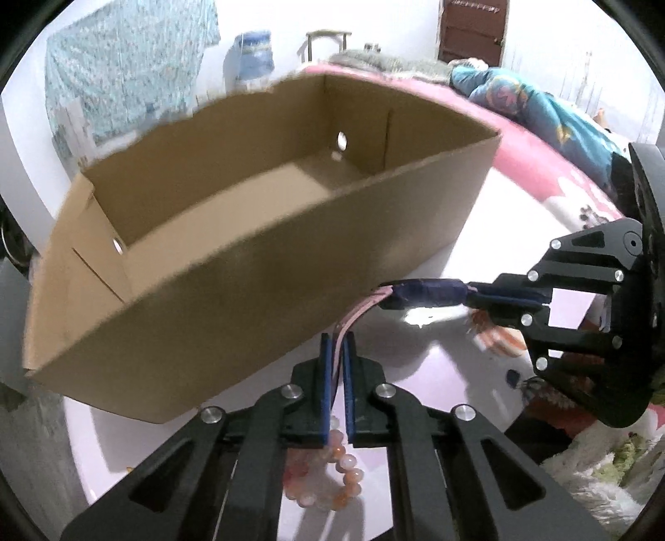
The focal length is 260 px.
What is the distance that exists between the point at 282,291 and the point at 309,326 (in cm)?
5.4

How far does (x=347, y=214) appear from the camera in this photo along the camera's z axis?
0.319 feet

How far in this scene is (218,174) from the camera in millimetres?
249

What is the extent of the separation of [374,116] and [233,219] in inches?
6.88

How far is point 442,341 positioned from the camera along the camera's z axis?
167 mm

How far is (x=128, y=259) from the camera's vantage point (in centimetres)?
21.3

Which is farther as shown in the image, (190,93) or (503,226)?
(190,93)

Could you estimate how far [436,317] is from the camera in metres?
0.178

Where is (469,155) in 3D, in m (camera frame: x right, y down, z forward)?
(0.076, -0.071, 0.117)

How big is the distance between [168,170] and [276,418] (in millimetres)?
267

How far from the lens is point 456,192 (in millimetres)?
142

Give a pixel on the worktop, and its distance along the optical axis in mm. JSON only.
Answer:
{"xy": [437, 358], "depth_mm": 159}

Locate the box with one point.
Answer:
(233, 266)

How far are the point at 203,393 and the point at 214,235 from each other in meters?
0.148

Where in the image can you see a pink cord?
(358, 312)

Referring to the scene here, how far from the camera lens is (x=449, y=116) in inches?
5.95

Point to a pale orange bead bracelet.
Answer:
[333,475]

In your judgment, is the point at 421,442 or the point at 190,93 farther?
the point at 190,93

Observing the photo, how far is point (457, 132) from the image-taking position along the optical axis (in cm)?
15.3

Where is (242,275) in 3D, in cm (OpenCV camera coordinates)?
(-3.3, -0.2, 8.7)

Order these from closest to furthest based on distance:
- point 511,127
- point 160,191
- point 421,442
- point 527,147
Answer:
point 421,442 < point 160,191 < point 527,147 < point 511,127

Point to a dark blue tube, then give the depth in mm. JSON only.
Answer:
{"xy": [428, 291], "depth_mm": 131}
